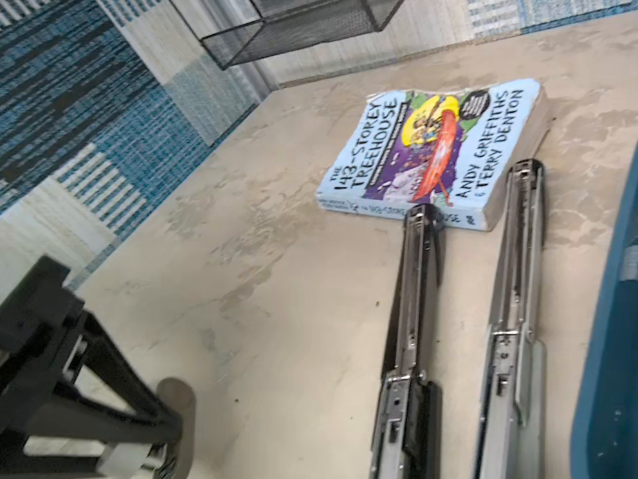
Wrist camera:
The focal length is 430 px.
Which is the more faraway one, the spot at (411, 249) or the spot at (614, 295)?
The spot at (411, 249)

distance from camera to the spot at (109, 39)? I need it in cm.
~75.1 centimeters

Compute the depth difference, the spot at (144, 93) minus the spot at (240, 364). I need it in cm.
~41.5 centimeters

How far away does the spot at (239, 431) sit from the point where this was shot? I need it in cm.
~31.4 centimeters

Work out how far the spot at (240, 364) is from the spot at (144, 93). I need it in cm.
~55.0 centimeters

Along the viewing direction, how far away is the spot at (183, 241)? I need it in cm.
~58.7 centimeters

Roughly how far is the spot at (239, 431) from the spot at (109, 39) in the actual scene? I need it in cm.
~63.5 centimeters

